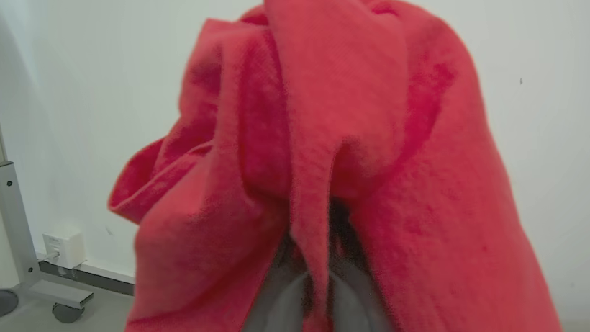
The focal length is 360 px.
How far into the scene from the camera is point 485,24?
526mm

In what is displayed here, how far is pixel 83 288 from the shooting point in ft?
3.17

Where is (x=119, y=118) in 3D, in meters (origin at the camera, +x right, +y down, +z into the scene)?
(-0.395, -0.106, 0.826)

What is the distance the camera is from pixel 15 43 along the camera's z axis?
87.6 cm

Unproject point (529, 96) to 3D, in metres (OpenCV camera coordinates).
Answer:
(0.364, -0.109, 0.525)

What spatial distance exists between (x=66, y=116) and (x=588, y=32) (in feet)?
3.45

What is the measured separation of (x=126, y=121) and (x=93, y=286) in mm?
499

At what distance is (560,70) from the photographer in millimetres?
502

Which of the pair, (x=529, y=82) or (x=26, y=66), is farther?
(x=26, y=66)

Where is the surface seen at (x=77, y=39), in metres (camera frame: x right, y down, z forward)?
(-0.474, -0.275, 0.809)

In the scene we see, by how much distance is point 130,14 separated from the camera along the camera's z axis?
74.6 centimetres

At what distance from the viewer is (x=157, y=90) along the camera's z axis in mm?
770

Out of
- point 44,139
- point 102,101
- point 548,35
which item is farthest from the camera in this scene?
point 44,139

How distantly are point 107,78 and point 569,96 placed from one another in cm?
88.3

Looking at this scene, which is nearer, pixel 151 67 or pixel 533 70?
pixel 533 70

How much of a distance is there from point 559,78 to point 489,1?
0.16 m

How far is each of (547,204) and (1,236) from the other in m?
1.13

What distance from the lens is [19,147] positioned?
0.97m

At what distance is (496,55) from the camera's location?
0.53m

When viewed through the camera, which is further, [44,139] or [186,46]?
[44,139]

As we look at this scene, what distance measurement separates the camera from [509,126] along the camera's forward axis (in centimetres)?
54.5

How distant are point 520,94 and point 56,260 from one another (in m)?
1.14

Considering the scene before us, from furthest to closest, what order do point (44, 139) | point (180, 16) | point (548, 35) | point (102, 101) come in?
point (44, 139) → point (102, 101) → point (180, 16) → point (548, 35)
